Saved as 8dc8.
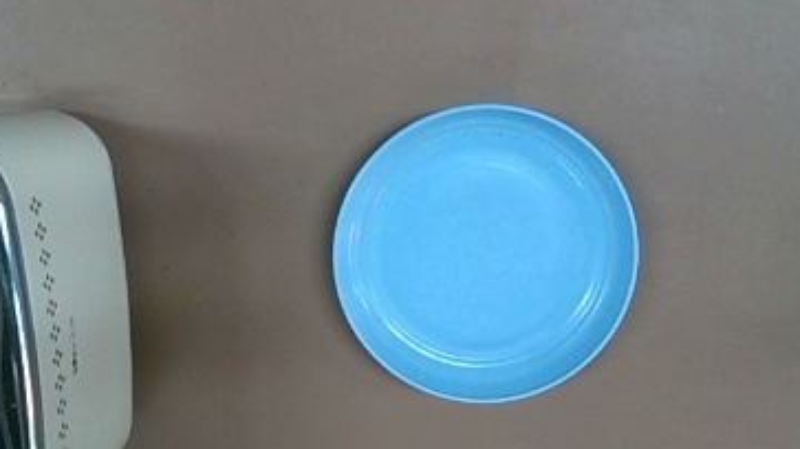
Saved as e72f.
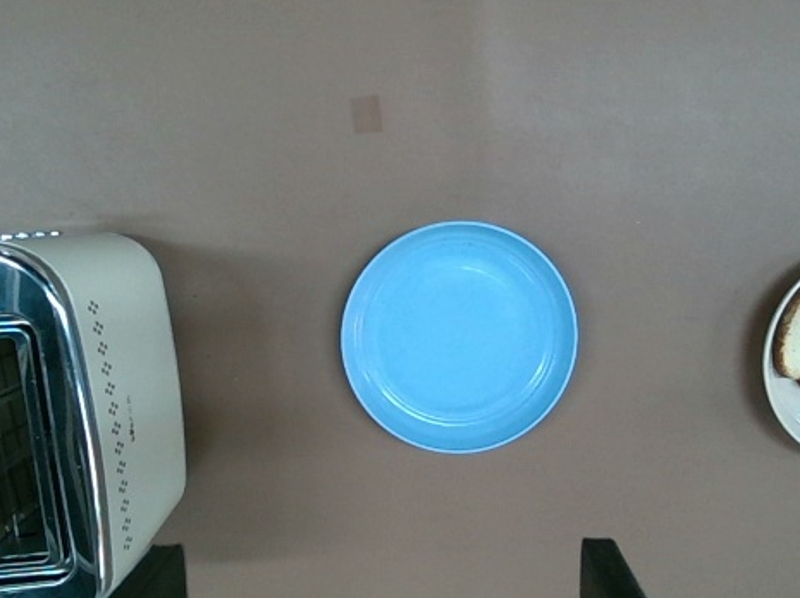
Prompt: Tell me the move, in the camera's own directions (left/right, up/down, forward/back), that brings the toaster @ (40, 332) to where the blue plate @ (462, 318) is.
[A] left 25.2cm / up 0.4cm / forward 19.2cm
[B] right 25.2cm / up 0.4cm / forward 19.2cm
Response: B

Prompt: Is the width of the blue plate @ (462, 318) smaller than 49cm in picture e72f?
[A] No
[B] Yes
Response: B

